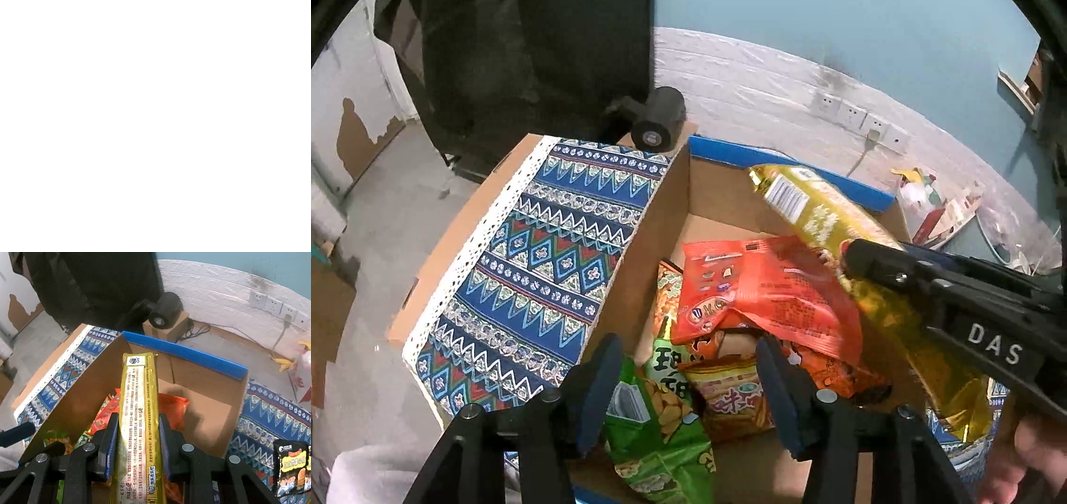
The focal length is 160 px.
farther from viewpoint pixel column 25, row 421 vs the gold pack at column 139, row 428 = pixel column 25, row 421
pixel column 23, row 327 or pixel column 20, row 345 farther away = pixel column 23, row 327
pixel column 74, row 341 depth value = 46 cm
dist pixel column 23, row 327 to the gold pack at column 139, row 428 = 255 cm
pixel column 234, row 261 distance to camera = 49 cm
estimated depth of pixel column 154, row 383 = 13 cm
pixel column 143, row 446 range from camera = 9 cm
